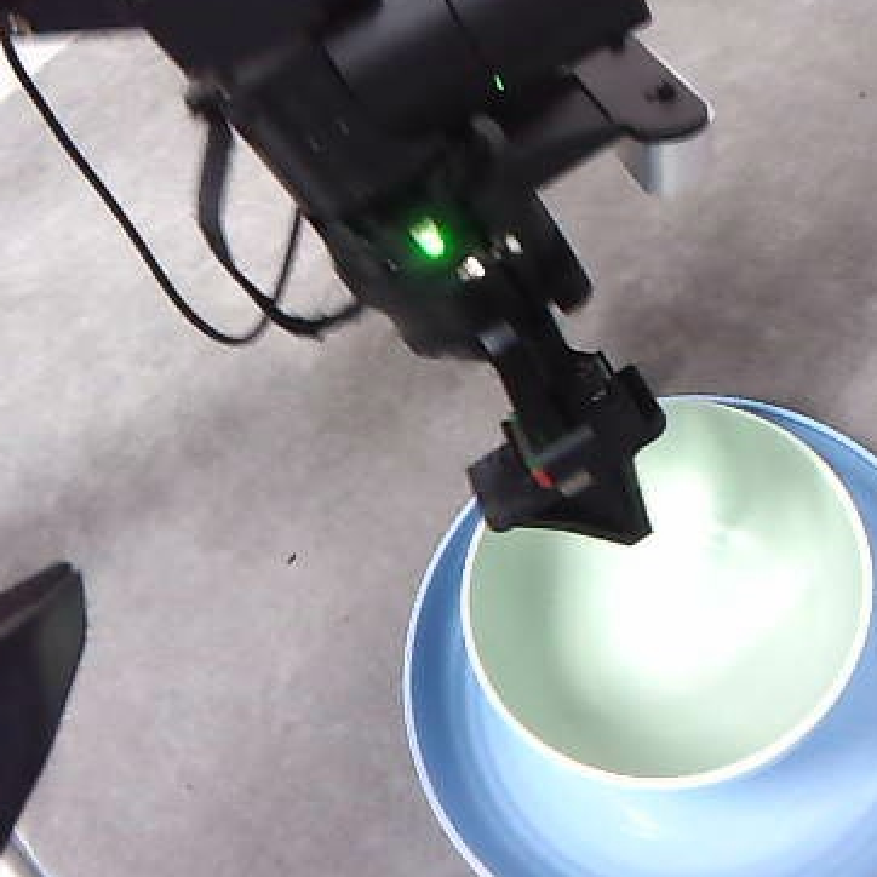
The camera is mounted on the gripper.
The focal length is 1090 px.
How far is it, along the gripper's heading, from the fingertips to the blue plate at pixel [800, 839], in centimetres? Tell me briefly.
16.2 cm along the approach axis.
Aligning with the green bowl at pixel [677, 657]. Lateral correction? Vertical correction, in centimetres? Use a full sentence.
Move 6.9 cm to the right and 17.8 cm down to align with the green bowl.
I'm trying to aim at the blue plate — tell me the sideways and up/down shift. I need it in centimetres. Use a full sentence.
9.9 cm to the right and 20.3 cm down should do it.
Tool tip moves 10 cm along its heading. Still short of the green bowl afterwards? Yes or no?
Yes.
